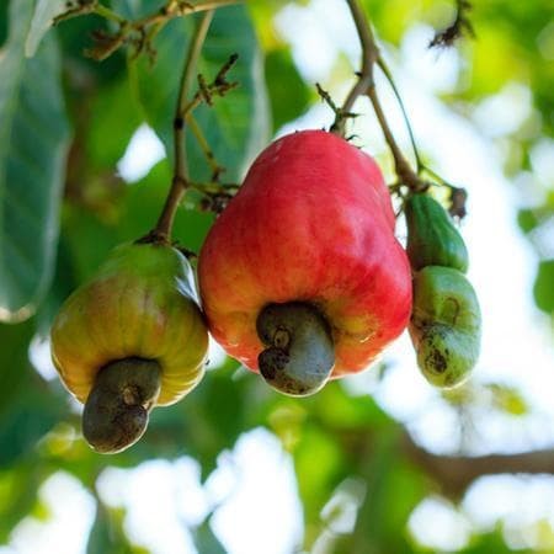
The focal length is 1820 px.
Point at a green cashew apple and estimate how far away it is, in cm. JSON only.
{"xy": [129, 341], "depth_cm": 56.0}
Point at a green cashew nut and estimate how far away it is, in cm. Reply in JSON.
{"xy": [445, 325], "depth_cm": 56.7}
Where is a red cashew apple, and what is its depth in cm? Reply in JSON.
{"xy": [307, 264], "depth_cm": 53.7}
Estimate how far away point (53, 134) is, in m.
0.784
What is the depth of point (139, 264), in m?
0.579
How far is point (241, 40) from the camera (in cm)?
76.2
